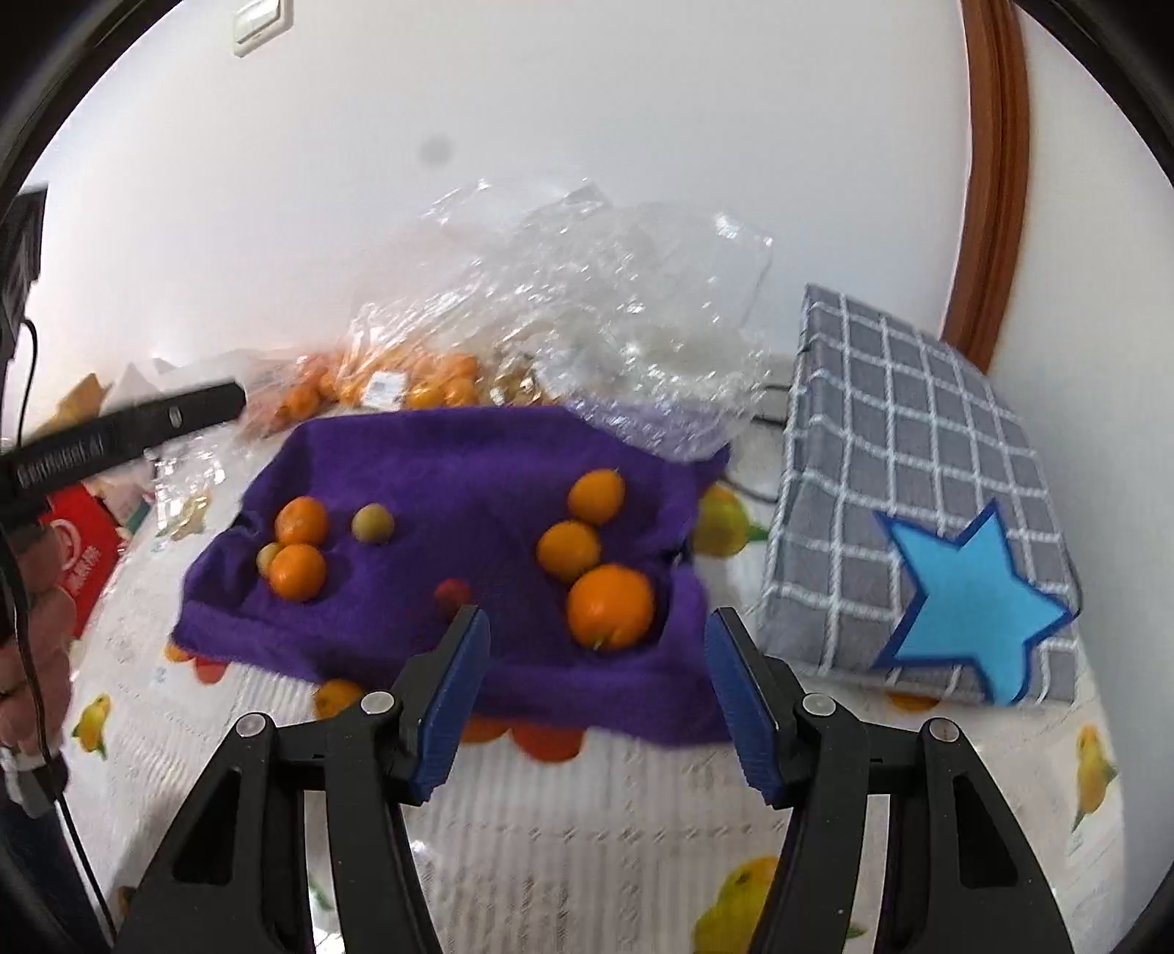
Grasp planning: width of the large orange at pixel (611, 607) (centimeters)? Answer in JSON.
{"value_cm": 4.2}
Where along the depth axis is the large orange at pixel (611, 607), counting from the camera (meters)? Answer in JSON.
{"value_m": 0.205}
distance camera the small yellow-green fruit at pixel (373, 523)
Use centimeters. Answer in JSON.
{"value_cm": 27.4}
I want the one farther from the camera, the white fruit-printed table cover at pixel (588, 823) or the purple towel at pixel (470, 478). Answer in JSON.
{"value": "purple towel"}
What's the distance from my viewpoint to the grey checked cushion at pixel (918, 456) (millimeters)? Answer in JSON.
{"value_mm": 265}
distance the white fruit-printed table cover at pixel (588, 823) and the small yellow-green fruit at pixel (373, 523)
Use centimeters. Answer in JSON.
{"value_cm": 22.2}
